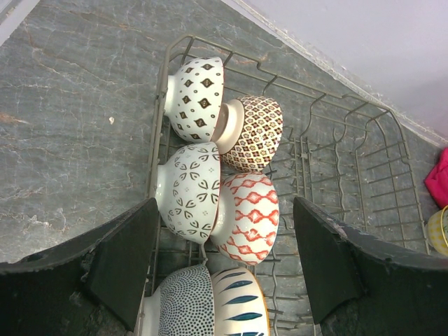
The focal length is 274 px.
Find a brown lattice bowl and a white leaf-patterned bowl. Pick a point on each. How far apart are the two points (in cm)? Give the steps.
Brown lattice bowl: at (258, 133), depth ≈ 32.7 cm
White leaf-patterned bowl: at (189, 192), depth ≈ 26.3 cm
Difference across the image ≈ 9.7 cm
Depth difference = 32.7 - 26.3 = 6.4 cm
Straight-line distance = √(difference across the image² + depth difference²) = √(9.7² + 6.4²) = 11.6 cm
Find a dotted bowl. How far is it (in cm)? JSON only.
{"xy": [179, 304], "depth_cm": 23.8}
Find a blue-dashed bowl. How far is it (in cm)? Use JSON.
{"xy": [242, 308], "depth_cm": 26.1}
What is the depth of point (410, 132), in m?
0.696
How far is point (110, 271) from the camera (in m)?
0.087
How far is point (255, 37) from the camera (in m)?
0.532
